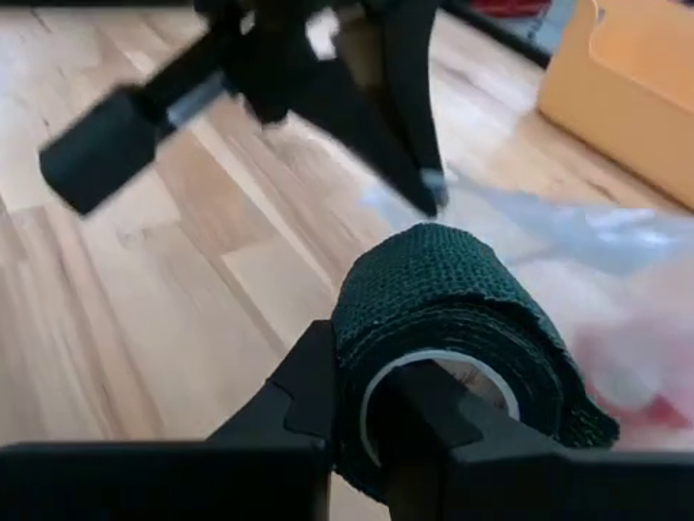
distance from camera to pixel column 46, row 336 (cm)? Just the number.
19.4
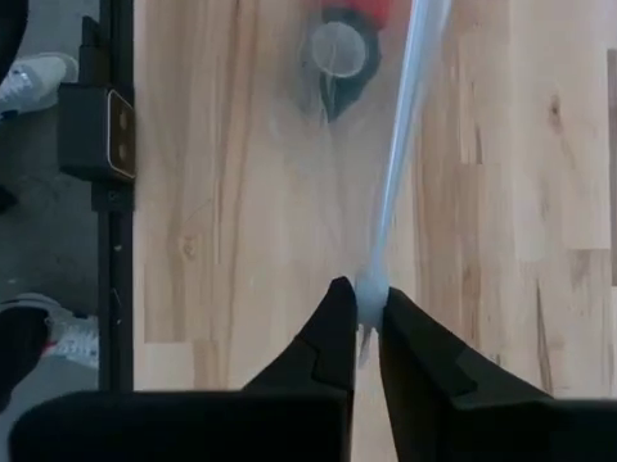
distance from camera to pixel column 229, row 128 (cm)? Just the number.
26.7
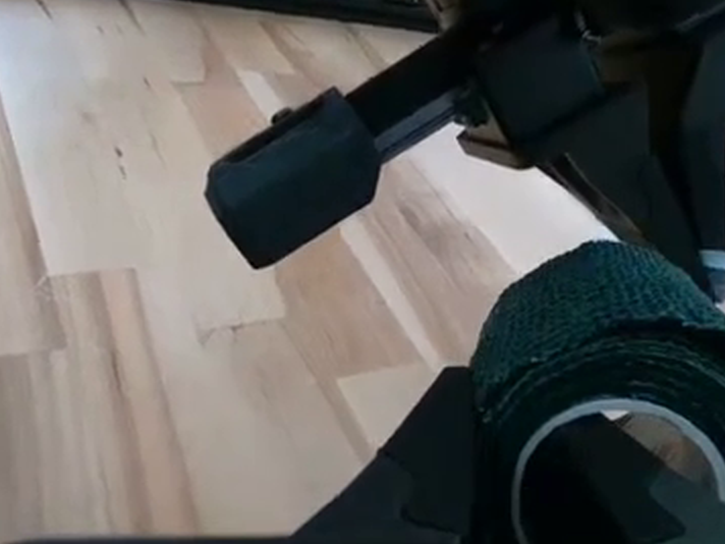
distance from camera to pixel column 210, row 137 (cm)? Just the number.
36.2
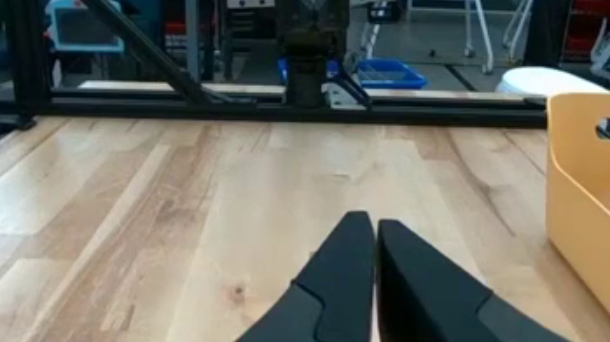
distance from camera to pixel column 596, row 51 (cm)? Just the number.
325.2
